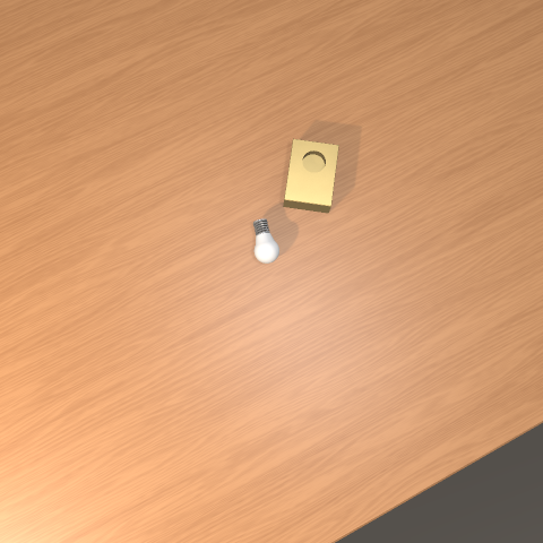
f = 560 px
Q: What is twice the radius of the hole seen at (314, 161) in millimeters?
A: approximately 22 millimetres
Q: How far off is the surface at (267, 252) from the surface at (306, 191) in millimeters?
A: approximately 68 millimetres
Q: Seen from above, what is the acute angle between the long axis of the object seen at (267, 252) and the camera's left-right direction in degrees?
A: approximately 77°
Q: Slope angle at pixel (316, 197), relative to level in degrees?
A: approximately 2°
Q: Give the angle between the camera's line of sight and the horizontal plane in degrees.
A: approximately 78°
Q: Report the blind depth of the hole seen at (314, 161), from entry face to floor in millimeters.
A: approximately 8 millimetres
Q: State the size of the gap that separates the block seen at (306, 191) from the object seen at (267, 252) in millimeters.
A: approximately 23 millimetres
